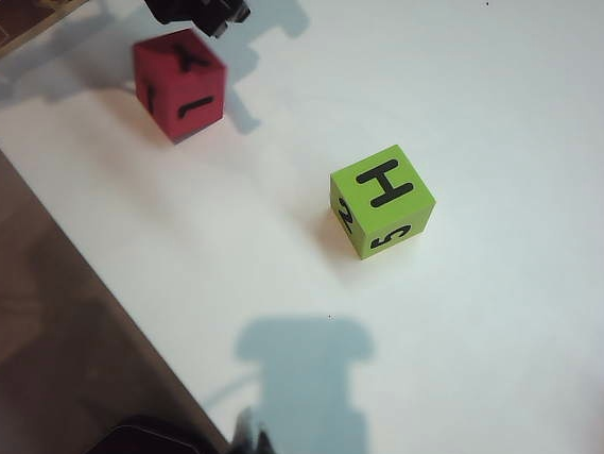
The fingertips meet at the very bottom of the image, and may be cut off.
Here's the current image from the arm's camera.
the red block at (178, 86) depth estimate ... 0.349 metres
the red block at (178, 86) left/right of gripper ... left
